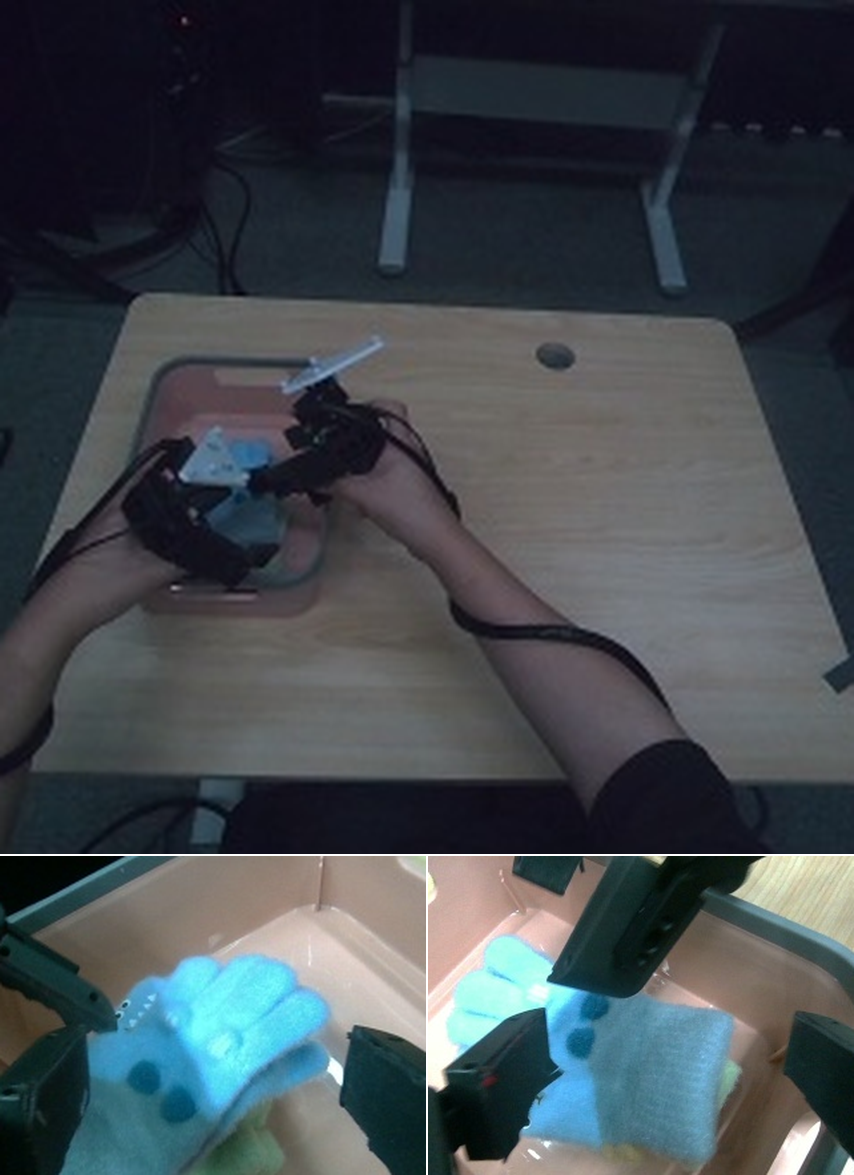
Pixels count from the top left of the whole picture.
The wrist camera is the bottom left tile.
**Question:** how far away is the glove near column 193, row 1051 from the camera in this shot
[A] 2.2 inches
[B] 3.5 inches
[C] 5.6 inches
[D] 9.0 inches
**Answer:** C

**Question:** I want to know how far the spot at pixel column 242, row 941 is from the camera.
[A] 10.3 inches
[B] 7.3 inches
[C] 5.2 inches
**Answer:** A

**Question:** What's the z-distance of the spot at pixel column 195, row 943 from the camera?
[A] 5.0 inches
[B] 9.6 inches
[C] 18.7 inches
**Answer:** B

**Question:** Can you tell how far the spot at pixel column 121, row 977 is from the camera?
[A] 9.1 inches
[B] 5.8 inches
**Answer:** A

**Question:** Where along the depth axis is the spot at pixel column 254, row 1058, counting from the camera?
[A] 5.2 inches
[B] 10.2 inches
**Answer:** A

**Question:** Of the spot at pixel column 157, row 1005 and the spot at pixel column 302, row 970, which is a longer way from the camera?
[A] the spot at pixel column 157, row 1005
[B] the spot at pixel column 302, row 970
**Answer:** B

